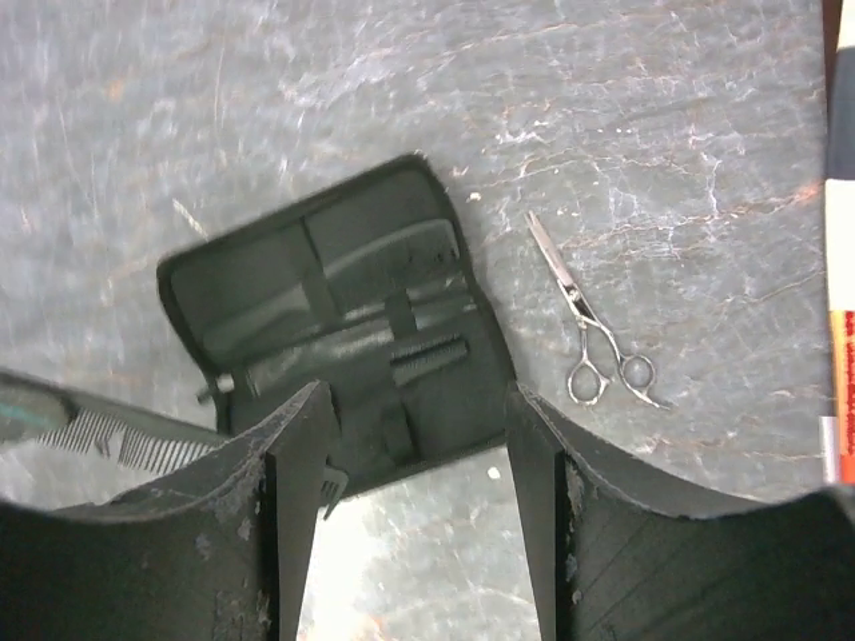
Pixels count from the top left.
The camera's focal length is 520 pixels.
<question>From the tips of the fingers, how far is it to the pocketed scissors?
(a) 0.248 metres (b) 0.367 metres</question>
<answer>a</answer>
